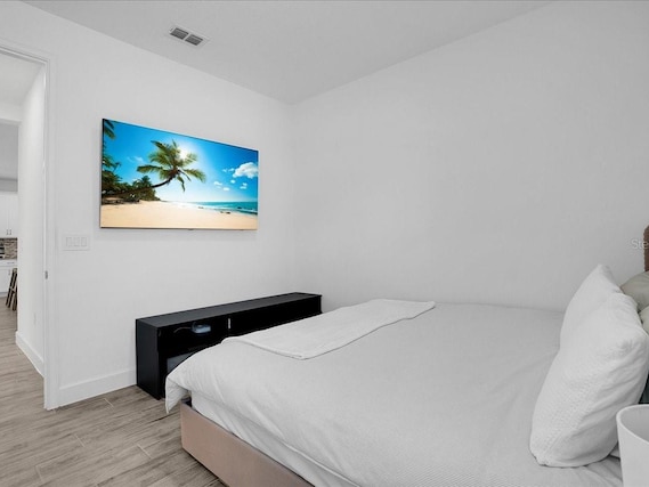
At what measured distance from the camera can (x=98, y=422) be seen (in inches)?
85.9

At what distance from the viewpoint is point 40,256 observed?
9.96 feet

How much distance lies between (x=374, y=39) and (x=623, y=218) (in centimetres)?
217

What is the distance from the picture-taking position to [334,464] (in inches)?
40.4

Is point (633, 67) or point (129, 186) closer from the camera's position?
point (633, 67)

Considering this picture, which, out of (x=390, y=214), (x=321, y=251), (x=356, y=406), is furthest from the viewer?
(x=321, y=251)

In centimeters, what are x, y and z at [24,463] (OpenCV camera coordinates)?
(-151, 111, 178)

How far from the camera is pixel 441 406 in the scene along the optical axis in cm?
108

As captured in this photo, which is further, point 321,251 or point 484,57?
point 321,251

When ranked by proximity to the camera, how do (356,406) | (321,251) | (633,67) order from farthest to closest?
(321,251) → (633,67) → (356,406)

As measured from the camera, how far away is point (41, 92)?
2922mm

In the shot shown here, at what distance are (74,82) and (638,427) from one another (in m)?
3.36

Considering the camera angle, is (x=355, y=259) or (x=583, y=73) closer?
(x=583, y=73)

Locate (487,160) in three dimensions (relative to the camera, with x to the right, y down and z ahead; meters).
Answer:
(1.26, -0.64, 2.72)

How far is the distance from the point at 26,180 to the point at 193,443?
342 centimetres

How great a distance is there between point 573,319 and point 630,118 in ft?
5.24

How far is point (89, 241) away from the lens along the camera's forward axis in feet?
8.51

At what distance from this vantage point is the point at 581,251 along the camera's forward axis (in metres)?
2.34

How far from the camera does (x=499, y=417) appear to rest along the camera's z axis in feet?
3.29

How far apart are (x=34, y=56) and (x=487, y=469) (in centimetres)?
326

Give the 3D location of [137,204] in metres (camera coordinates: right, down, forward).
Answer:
(-1.48, -0.31, 2.79)

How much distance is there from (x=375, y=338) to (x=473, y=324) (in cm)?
67

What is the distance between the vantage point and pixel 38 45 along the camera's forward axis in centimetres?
235
